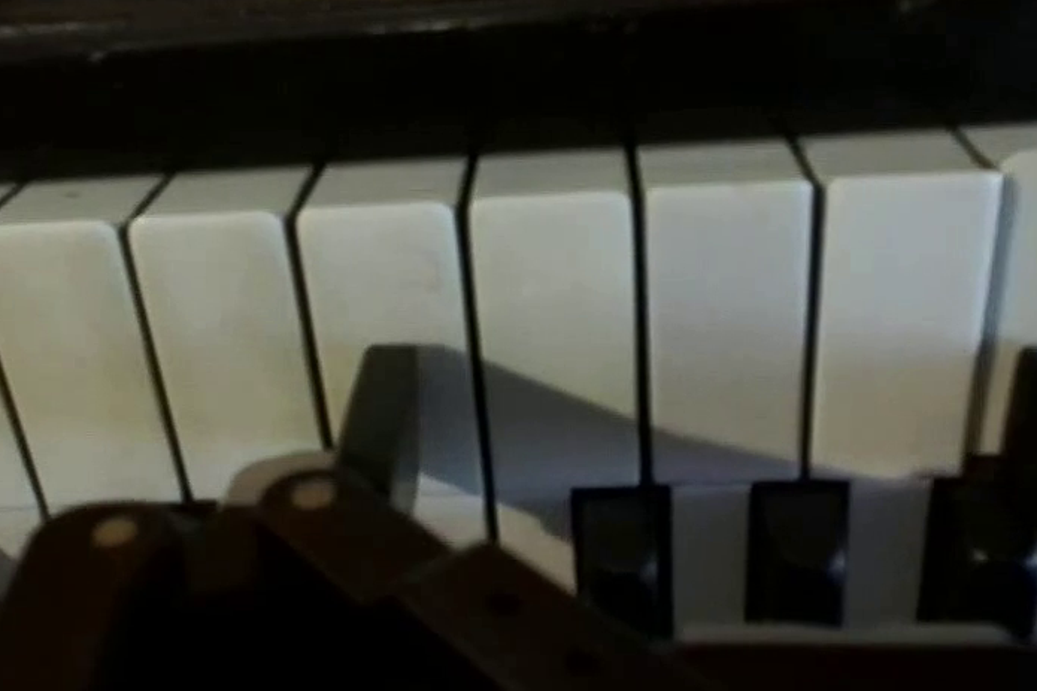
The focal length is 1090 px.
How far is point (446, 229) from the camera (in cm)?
14.8
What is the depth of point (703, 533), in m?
0.17
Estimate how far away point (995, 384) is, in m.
0.15
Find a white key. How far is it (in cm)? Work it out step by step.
Pixel: (211, 226)
Endpoints: (152, 338), (303, 331)
Size in pixels = √((303 - 152)² + (338 - 331)²) = 151 px
Real size ≈ 2.2 cm
Depth = focal length × real size / size in pixels = 1090 × 2.2 / 151 = 15.9 cm
